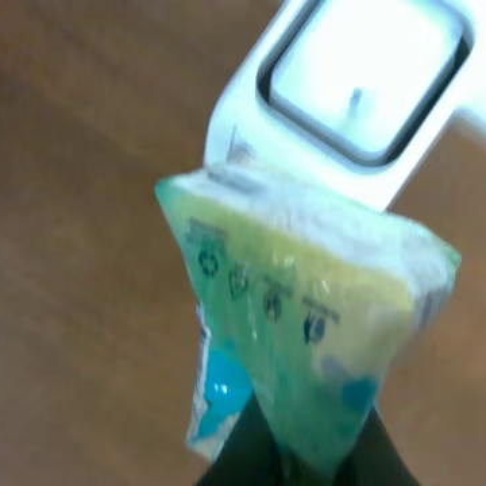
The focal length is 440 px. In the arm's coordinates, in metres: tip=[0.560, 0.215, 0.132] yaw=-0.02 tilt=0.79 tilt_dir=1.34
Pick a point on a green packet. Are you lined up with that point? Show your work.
Green packet: pixel (320, 274)
Spot straight below the gripper: (305, 402)
Error right in the picture ≈ -0.005 m (as if seen from straight overhead; perspective puts the point's pixel right of the landing spot)
Error up in the picture ≈ 0.019 m
Picture right, in the arm's axes = (cos(yaw), sin(yaw)) = (cos(-0.02), sin(-0.02)) = (1.000, -0.020)
Picture up, in the arm's axes = (-sin(yaw), cos(yaw)) = (0.020, 1.000)
Move = error right · picture right + error up · picture up = -0.005 · (1.000, -0.020) + 0.019 · (0.020, 1.000) = (-0.005, 0.019) m
Target = tip + move = (0.560, 0.215) + (-0.005, 0.019) = (0.555, 0.234) m
Length of the move = √((-0.005)² + 0.019²) = 0.01965 m
Lined up (within 0.02 m)? 0.01965 < 0.02, so yes
